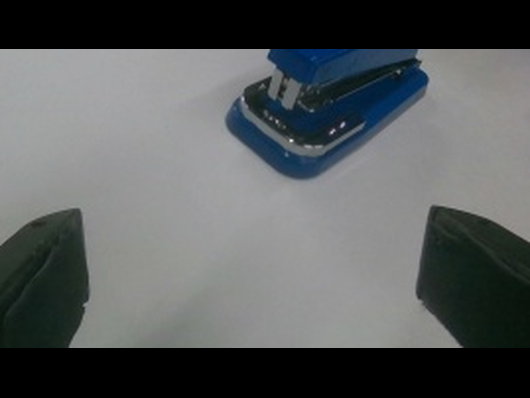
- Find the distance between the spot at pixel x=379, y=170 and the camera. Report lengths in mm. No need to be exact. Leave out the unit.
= 226
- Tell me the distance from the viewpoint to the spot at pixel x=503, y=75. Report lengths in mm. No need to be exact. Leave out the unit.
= 328
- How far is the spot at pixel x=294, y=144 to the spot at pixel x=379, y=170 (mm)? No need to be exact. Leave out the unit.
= 52
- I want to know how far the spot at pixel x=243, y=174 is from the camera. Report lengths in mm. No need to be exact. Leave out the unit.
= 199
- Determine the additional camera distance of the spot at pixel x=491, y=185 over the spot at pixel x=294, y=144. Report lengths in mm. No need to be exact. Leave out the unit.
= 40
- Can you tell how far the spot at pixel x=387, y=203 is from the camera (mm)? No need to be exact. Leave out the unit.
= 211
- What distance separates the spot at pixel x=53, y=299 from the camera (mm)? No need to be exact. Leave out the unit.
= 75
